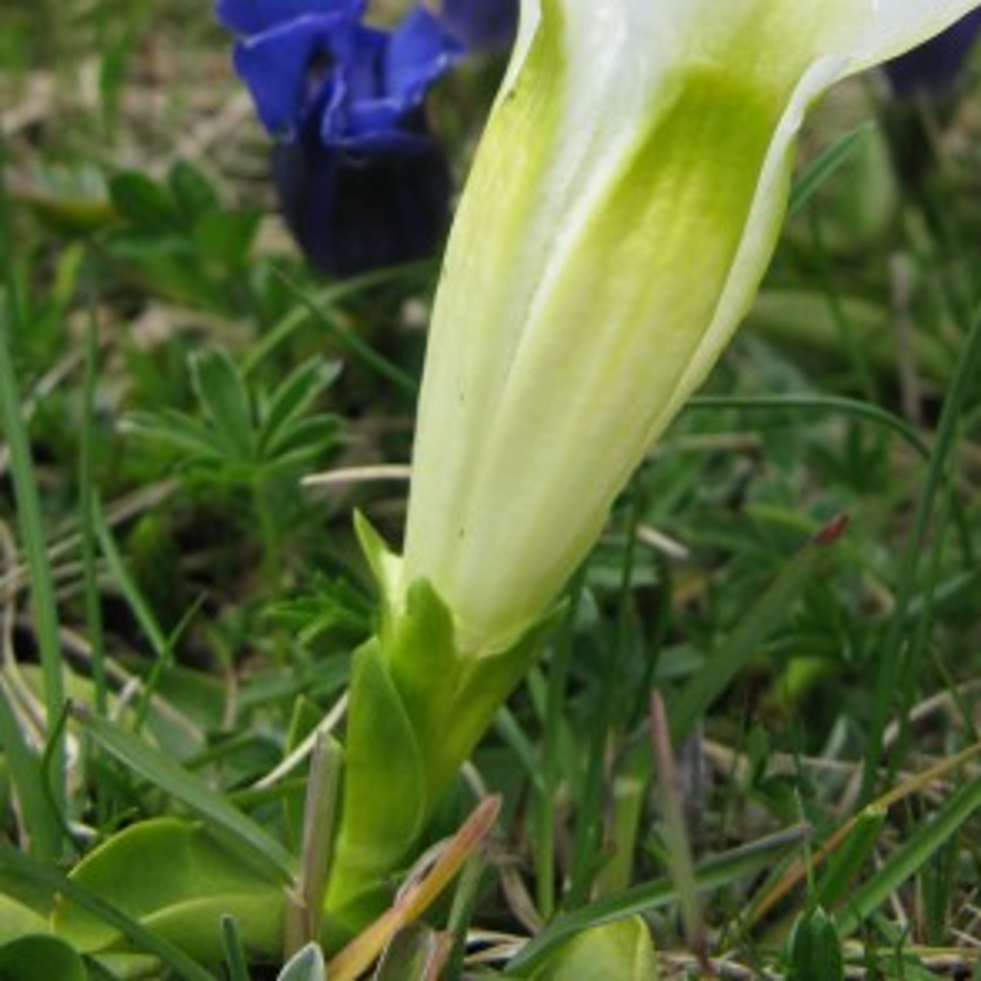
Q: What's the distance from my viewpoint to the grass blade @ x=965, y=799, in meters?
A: The depth is 0.227 meters.
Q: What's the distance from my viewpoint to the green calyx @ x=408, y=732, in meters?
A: The depth is 0.226 meters.
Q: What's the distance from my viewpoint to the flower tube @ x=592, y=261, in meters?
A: The depth is 0.218 meters.
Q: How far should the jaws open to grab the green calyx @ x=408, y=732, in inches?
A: Looks like 0.3 inches.
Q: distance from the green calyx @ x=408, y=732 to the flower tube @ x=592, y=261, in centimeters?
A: They're about 3.3 centimeters apart.
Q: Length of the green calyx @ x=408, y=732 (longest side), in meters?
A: I'd say 0.022 meters.
